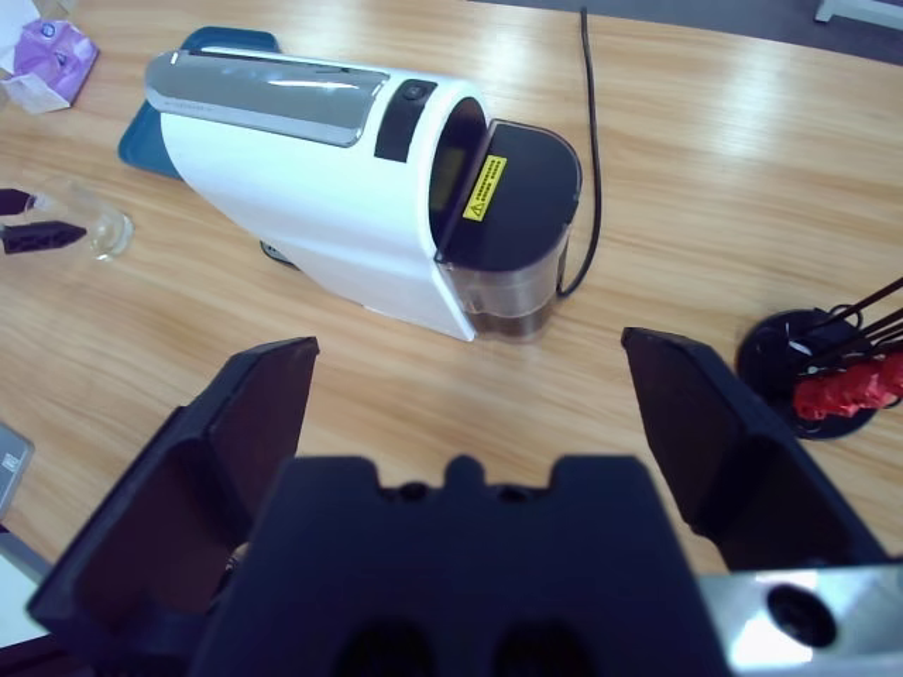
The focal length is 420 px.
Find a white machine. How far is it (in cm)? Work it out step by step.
Position in the image: (271, 140)
Endpoints: (159, 111), (566, 243)
Size in pixels = √((566 − 159)² + (243 − 111)²) = 428 px
Physical size ≈ 26.5 cm
Depth = focal length × physical size / size in pixels = 420 × 26.5 / 428 = 26.0 cm
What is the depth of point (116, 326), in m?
0.49
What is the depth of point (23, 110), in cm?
64.6
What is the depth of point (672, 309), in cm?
38.5
